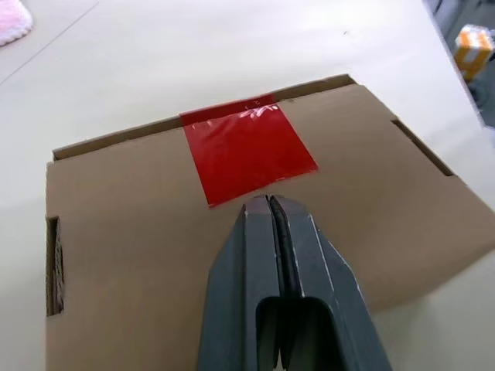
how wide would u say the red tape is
around 47 mm
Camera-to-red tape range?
around 131 mm
